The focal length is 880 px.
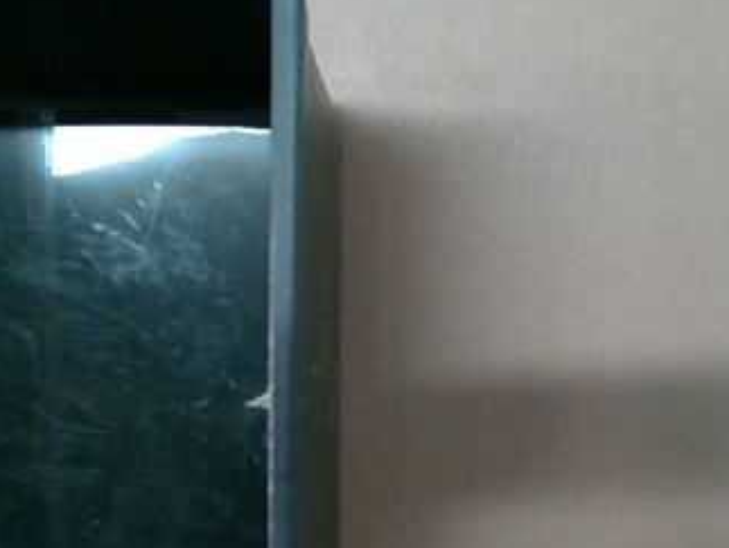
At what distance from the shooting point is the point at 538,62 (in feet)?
0.718

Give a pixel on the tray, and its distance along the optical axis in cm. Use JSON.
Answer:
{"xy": [290, 289], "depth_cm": 11.2}

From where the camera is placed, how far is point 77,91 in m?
0.220

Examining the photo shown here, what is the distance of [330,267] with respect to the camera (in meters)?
0.188

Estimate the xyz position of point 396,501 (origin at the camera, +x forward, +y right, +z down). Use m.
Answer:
(0.223, 0.008, 0.060)

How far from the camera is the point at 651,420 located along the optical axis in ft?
0.707

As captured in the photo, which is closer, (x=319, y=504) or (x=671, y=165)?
(x=319, y=504)

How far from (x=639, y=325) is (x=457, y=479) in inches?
2.35

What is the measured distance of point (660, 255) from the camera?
0.215m

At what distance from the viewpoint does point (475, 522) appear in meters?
0.221

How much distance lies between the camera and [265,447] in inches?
8.74

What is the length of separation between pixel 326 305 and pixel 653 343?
0.299ft

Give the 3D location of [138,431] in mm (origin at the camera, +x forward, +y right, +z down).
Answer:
(225, -59, 42)

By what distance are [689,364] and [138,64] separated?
0.482 feet

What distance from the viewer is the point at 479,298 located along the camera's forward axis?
0.724ft

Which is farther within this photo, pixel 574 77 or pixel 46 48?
pixel 574 77

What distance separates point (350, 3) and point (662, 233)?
95mm

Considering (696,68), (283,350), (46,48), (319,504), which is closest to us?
(283,350)
